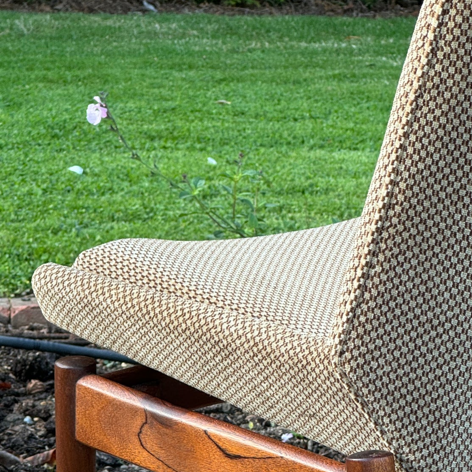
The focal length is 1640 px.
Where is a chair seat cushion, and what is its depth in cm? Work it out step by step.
Position in the image: (225, 320)
Edges: (42, 266), (378, 433)
Span in the image = sqrt((378 - 42)^2 + (433 - 266)^2) = 375 px
Actual span ≈ 35.7 cm
Distance = focal length * actual span / span in the image = 1640 * 35.7 / 375 = 156.1 cm
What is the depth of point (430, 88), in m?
1.309
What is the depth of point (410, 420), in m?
1.368
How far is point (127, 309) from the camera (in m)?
1.579
